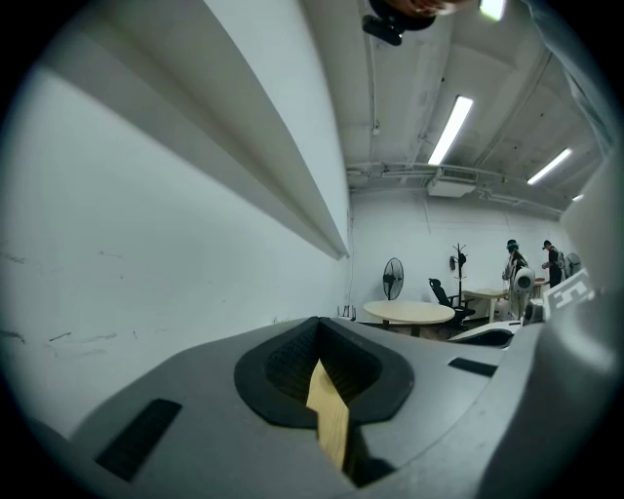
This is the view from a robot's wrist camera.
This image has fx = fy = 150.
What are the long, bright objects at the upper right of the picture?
Ceiling lights
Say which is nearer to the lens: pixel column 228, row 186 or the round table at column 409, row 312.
pixel column 228, row 186
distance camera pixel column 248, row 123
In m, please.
0.29
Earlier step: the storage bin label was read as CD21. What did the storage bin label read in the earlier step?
The storage bin label read CD21.
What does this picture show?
A fisheye view past a grey gripper into a white-walled room with tables, a black fan, an office chair, a coat stand and two people in the background.
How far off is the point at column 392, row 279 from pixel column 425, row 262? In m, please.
1.01
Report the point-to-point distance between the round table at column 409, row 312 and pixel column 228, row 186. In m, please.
1.77
